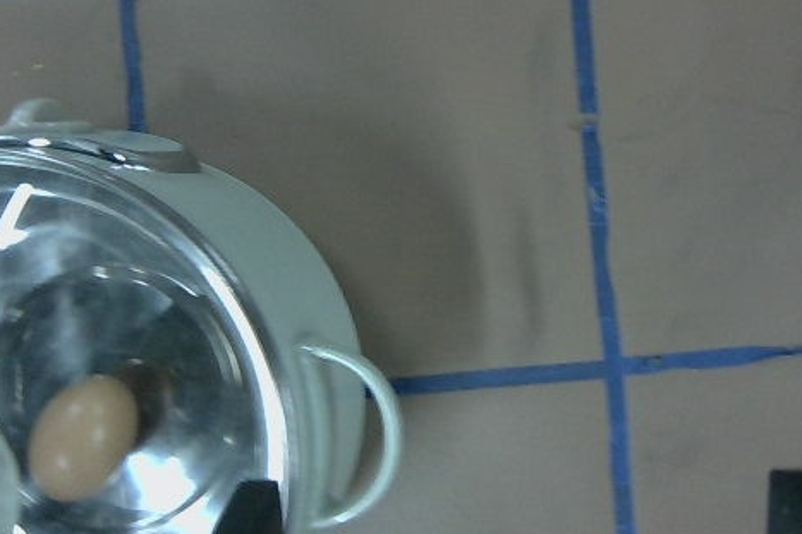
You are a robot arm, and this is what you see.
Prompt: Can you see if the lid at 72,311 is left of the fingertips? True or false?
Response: true

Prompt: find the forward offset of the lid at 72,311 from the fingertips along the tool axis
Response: 0.230 m

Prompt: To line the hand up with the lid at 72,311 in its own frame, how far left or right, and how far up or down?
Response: left by 0.203 m, down by 0.021 m

